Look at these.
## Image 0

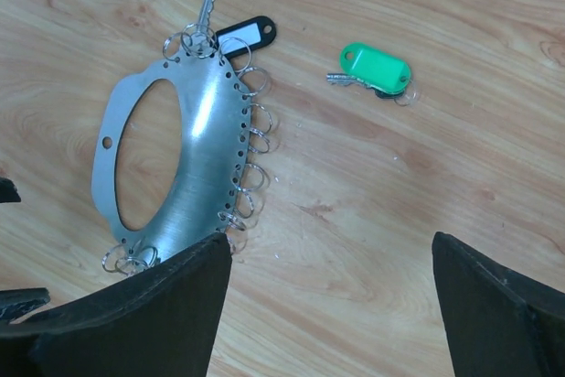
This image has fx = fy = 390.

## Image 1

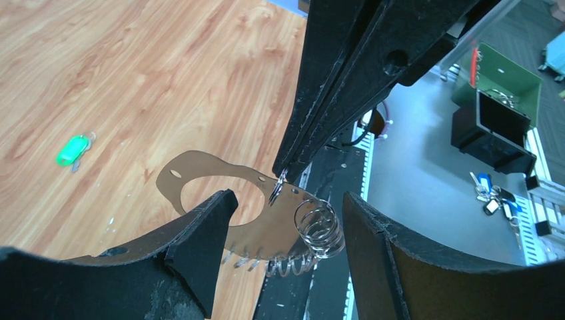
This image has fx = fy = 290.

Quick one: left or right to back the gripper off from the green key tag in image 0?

Left.

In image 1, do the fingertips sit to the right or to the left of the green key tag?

Right.

